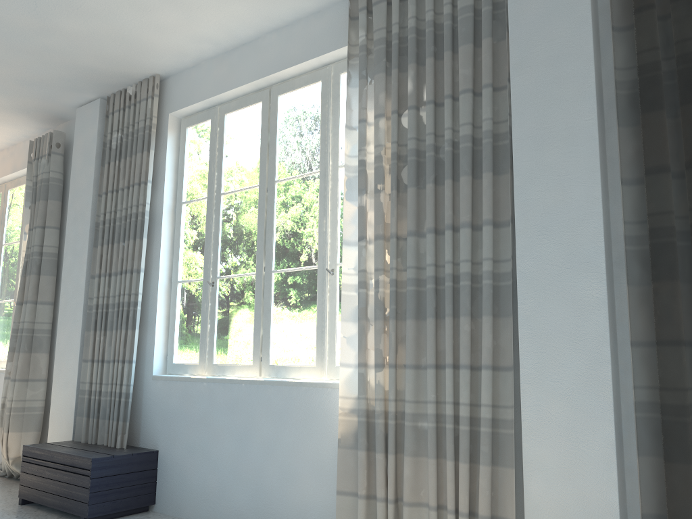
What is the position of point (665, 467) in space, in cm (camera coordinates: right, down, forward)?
(118, 74, 220)

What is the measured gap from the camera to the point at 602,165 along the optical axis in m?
2.53

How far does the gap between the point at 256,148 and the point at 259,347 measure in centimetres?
137

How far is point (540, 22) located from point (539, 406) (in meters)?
1.72

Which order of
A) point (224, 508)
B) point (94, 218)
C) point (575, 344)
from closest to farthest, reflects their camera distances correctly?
point (575, 344) → point (224, 508) → point (94, 218)

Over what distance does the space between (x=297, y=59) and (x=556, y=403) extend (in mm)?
2638

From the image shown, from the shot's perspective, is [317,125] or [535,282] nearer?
[535,282]

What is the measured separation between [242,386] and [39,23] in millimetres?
2753

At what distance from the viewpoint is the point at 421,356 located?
117 inches

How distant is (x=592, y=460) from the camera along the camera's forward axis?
93.2 inches

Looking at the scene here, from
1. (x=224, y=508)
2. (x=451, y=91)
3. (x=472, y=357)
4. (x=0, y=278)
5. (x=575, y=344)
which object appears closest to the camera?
(x=575, y=344)

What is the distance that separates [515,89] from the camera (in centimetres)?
278

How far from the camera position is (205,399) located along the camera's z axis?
13.0 ft

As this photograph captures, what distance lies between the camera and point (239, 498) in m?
3.66

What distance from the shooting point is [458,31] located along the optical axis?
305 cm

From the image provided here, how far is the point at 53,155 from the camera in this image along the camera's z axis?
534cm

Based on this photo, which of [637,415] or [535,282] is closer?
[637,415]

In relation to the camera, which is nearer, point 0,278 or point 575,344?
point 575,344

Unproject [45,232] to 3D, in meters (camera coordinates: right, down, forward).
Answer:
(-2.63, -0.30, 5.24)

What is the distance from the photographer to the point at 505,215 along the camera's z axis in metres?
2.81

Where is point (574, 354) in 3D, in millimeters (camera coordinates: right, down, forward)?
(938, 359, 2463)

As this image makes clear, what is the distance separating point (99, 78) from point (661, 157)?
13.6ft

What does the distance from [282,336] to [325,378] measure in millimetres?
443
